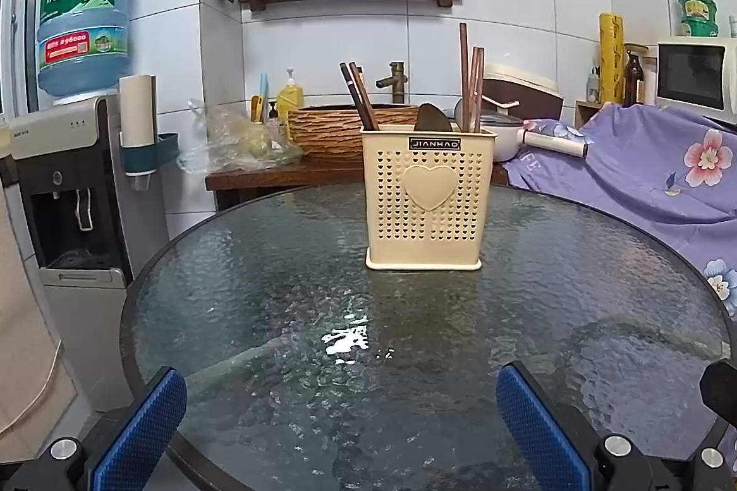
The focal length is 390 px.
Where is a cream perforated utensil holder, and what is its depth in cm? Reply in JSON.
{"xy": [425, 182], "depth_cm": 38.9}
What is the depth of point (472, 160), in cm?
37.3
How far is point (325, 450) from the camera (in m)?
0.220
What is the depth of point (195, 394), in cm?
26.3
